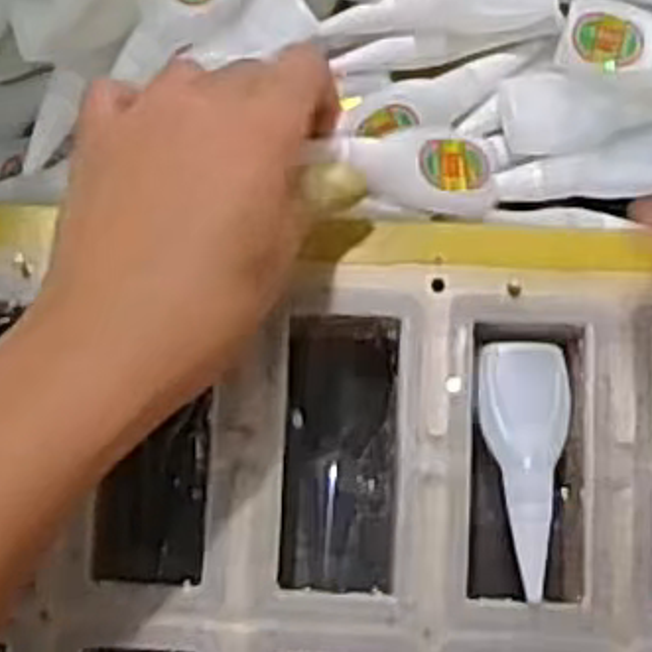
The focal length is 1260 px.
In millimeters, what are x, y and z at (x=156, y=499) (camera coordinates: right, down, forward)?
(-56, 58, 414)

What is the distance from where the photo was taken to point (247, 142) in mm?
360

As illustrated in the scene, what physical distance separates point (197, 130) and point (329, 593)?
15.4 cm

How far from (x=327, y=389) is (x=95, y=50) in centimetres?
15.1

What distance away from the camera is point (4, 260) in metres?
0.436

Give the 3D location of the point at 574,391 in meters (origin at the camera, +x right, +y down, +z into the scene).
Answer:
(0.084, 0.022, 0.430)

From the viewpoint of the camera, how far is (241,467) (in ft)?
1.357

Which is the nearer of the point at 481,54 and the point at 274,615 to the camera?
the point at 274,615

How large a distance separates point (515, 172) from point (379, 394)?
97mm

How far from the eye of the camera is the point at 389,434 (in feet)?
1.391

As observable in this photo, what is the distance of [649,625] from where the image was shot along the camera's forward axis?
1.329 ft

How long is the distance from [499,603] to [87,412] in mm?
155

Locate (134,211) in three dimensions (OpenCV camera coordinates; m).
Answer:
(-0.053, -0.031, 0.352)

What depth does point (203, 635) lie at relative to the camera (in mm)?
401

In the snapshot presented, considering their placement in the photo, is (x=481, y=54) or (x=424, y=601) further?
(x=481, y=54)

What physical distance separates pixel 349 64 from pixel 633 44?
4.02 inches

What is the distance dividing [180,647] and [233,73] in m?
0.183

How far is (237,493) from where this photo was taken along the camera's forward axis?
1.352 feet

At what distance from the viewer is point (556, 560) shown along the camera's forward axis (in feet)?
1.348

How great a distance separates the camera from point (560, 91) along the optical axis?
46.5cm
